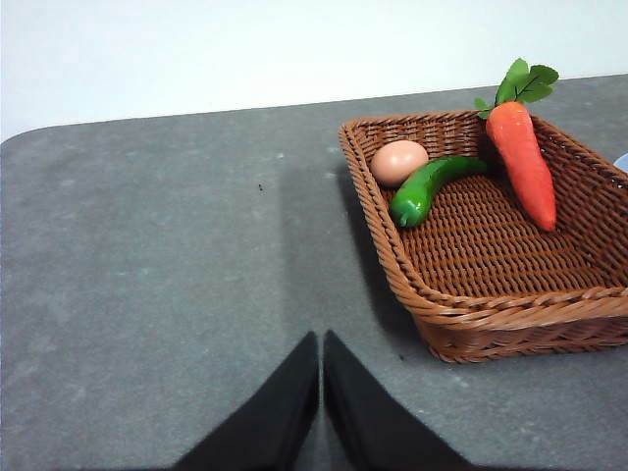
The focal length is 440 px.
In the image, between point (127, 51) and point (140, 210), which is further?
point (127, 51)

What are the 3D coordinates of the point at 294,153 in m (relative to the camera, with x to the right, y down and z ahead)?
(-0.033, -0.103, 0.553)

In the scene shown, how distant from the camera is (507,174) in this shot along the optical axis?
400mm

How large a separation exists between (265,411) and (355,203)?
1.199ft

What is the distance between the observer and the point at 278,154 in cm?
55.2

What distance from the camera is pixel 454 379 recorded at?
258mm

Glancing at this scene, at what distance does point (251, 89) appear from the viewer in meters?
0.701

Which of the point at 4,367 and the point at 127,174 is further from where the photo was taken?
the point at 127,174

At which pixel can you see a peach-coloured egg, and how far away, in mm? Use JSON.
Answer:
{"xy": [399, 162], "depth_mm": 414}

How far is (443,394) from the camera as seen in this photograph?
0.818ft

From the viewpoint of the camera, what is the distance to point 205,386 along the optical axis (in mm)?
261

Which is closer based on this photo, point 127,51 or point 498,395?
point 498,395

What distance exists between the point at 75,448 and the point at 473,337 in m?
0.215

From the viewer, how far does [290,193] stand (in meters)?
0.462

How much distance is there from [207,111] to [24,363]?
1.659ft

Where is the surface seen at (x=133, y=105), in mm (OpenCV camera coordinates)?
(-285, -199, 680)

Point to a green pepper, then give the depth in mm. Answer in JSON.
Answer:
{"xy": [432, 187], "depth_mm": 381}

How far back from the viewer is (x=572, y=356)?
0.268m

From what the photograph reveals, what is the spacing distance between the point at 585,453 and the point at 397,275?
0.124 m
